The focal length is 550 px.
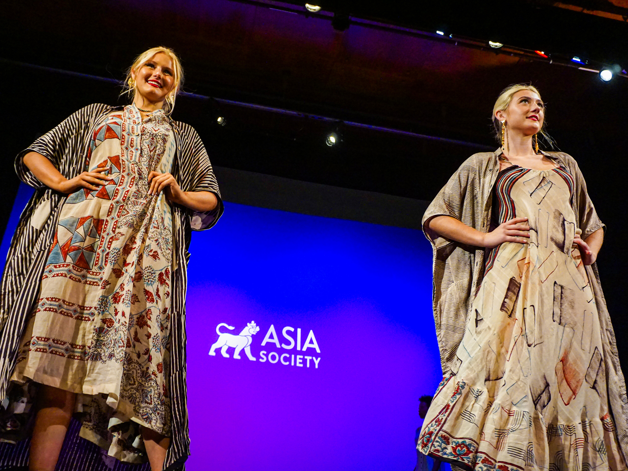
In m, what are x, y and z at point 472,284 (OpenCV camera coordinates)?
(0.60, 0.18, 2.12)

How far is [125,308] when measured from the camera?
5.48ft

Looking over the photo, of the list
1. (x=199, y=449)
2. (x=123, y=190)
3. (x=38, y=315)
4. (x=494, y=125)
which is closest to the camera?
(x=38, y=315)

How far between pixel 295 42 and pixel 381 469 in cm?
377

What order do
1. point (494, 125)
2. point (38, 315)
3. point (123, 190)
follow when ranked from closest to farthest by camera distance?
point (38, 315)
point (123, 190)
point (494, 125)

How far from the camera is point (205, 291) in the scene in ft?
16.3

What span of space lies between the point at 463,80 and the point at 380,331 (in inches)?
96.6

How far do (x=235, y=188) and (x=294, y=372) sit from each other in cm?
193

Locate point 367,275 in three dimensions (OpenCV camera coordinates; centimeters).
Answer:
(53, 39, 553)

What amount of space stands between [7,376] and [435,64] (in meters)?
4.41

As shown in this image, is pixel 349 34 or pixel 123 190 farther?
pixel 349 34

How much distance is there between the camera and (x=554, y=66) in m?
4.93

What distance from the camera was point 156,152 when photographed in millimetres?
2069

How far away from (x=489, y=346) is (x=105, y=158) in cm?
146

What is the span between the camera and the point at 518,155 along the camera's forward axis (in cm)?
237

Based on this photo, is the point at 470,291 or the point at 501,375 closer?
the point at 501,375

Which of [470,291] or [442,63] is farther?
[442,63]

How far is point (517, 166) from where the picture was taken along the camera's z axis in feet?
7.37

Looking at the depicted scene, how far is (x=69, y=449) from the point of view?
70.3 inches

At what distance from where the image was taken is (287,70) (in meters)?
5.11

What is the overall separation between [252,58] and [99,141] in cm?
327

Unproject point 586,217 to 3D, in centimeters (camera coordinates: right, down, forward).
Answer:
(109, -7, 227)

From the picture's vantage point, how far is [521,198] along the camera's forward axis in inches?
83.2
